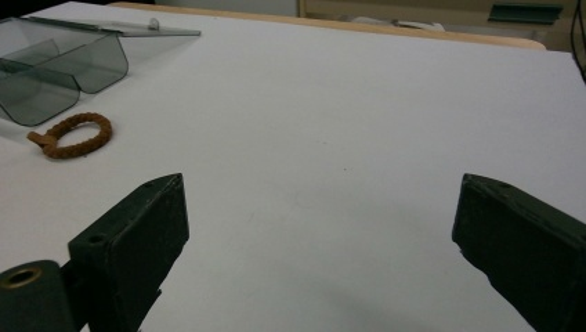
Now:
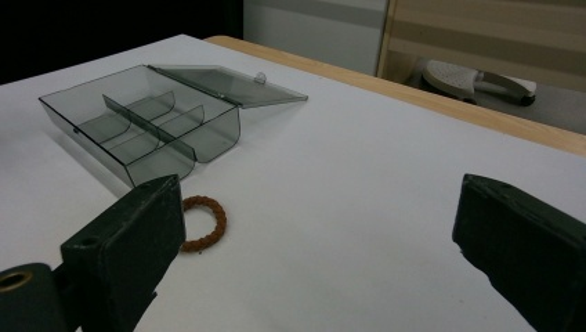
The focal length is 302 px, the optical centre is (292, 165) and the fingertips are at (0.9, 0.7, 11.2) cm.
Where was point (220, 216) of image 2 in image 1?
[104, 124]
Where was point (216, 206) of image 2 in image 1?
[99, 118]
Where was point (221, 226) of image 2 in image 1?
[106, 131]
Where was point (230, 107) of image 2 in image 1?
[107, 35]
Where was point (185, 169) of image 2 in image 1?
[70, 101]
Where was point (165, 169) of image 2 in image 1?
[49, 105]
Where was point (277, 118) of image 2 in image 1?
[170, 52]
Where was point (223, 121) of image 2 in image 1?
[103, 52]
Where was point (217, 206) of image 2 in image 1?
[100, 117]
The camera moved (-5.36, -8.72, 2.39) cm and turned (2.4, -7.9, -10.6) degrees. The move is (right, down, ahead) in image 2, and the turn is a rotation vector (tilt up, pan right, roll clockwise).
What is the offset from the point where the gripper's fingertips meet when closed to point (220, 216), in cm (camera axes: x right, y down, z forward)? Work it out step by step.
Same point in image 1: (104, 124)
Lens distortion: small
Corrected for the turn = (104, 124) rotated by (-2.4, 7.9, 10.6) degrees = (167, 112)
Disparity in y = 112 − 216 = -104 px
Pixels from centre = 112 − 165 = -53 px
Depth = (focal length × move down − pixels from centre × move ahead) / disparity = (302 × (-8.72) − (-53) × 2.39) / (-104) = (-2633.44 − (-126.67)) / (-104) = -2506.77 / (-104) = 24.1 cm
Right of the camera = (x − centre x) × depth / focal length = (220 − 292) × 24.1 / 302 = -5.7 cm
Down from the camera = (y − centre y) × depth / focal length = (216 − 165) × 24.1 / 302 = 4.1 cm
Offset = (right, down, depth) − fingertips = (-5.7, 4.1, 24.1) − (0.9, 0.7, 11.2) = (-6.6, 3.4, 12.9) cm
Would closing now pinch that exact spot? no
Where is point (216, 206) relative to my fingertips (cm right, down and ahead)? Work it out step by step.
Same point in image 1: (99, 118)
Lens distortion: small
Corrected for the turn = (99, 118) rotated by (-2.4, 7.9, 10.6) degrees = (164, 105)
Disparity in y = 105 − 206 = -101 px
Pixels from centre = 105 − 165 = -60 px
Depth = (focal length × move down − pixels from centre × move ahead) / disparity = (302 × (-8.72) − (-60) × 2.39) / (-101) = (-2633.44 − (-143.4)) / (-101) = -2490.04 / (-101) = 24.7 cm
Right of the camera = (x − centre x) × depth / focal length = (216 − 292) × 24.7 / 302 = -6.2 cm
Down from the camera = (y − centre y) × depth / focal length = (206 − 165) × 24.7 / 302 = 3.4 cm
Offset = (right, down, depth) − fingertips = (-6.2, 3.4, 24.7) − (0.9, 0.7, 11.2) = (-7.1, 2.7, 13.5) cm
Would closing now pinch that exact spot? no
